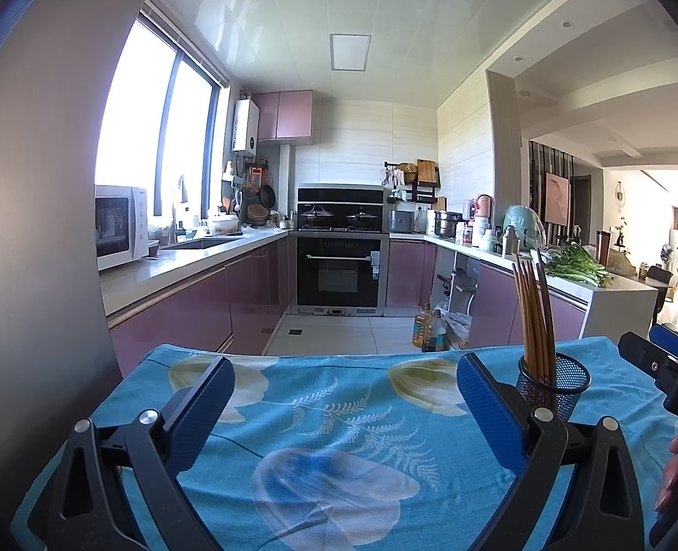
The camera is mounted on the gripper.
**Question:** Find the depth of the spot at pixel (448, 100). Use m. Number only.
**Answer:** 2.37

**Question:** Find the depth of the spot at pixel (233, 189). Use m. Number only.
**Answer:** 2.30

**Question:** Find the depth of the spot at pixel (466, 299). Use m. Number only.
**Answer:** 1.74

**Question:** Find the depth of the spot at pixel (244, 194). Use m. Number only.
**Answer:** 2.62

